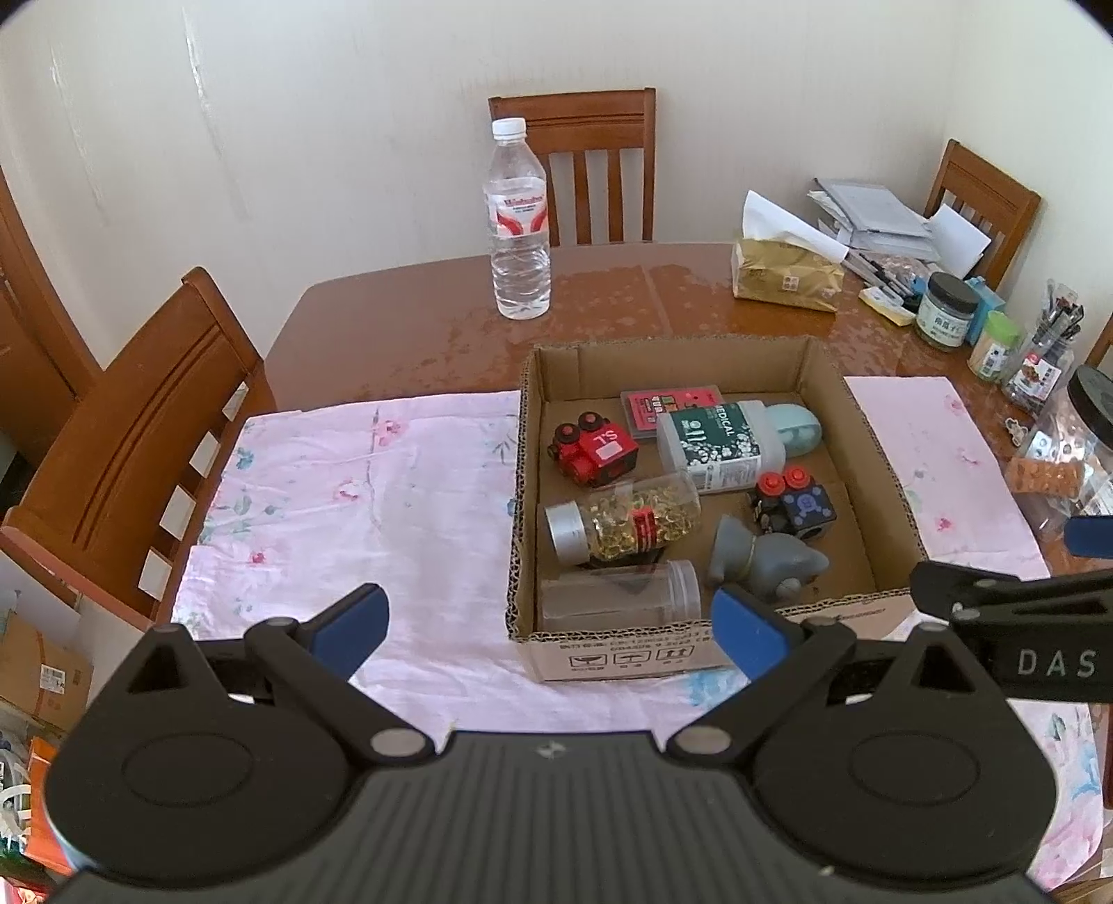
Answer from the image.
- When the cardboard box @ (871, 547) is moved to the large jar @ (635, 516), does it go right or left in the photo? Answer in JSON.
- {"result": "left"}
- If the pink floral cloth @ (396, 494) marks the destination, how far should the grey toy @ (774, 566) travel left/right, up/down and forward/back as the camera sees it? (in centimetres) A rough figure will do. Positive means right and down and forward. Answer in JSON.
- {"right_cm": -26, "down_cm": -4, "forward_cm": 13}
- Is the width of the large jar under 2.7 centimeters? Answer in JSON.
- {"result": false}
